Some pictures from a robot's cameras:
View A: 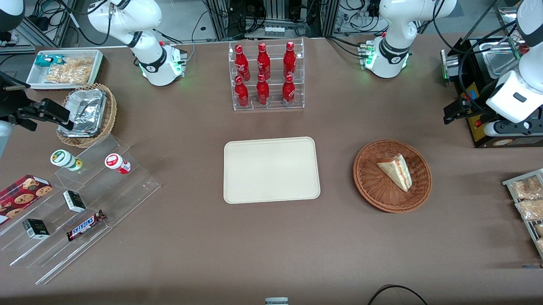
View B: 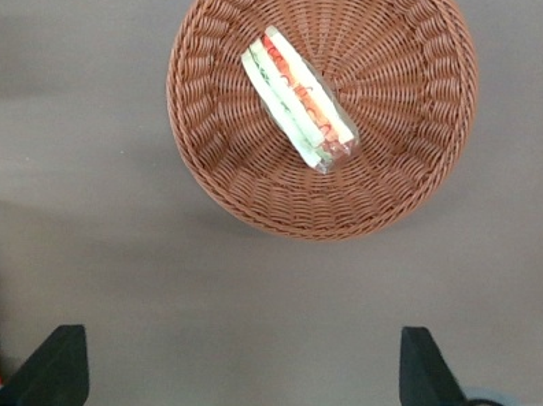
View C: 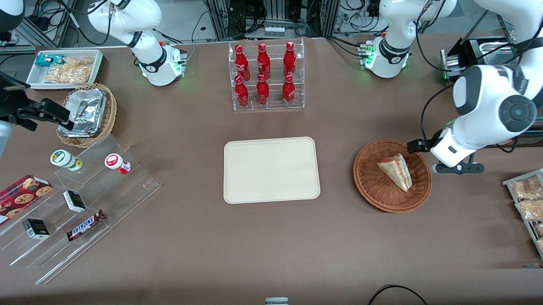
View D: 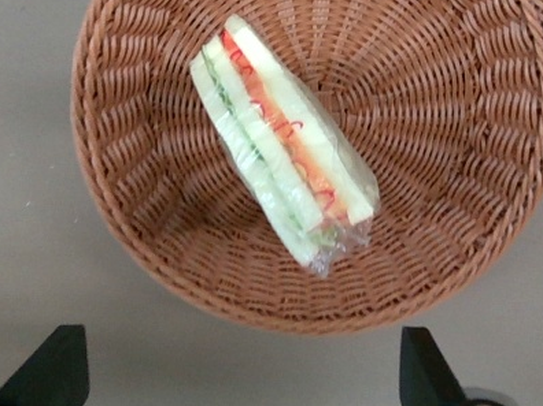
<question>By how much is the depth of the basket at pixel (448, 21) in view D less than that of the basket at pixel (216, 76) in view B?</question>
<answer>20.9 cm.</answer>
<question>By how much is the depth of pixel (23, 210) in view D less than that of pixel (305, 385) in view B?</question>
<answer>26.8 cm.</answer>
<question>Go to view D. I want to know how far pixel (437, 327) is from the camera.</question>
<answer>42.9 cm.</answer>
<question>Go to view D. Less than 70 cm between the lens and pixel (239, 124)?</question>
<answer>Yes.</answer>
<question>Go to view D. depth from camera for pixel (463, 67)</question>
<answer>33.3 cm.</answer>
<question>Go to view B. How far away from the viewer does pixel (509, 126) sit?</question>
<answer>55.2 cm.</answer>
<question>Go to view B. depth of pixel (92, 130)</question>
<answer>56.8 cm.</answer>
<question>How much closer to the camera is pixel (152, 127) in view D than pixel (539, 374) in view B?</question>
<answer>29.2 cm.</answer>
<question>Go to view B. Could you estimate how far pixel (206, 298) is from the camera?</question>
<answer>62.9 cm.</answer>
